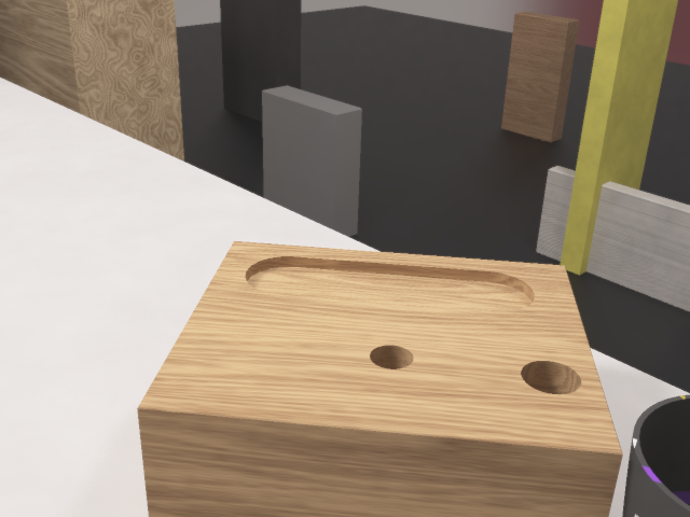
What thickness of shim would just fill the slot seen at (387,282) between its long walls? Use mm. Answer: 44
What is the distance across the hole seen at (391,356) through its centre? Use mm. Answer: 19
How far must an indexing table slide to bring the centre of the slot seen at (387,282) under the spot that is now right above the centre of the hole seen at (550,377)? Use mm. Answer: 106
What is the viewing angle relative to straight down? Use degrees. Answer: 64
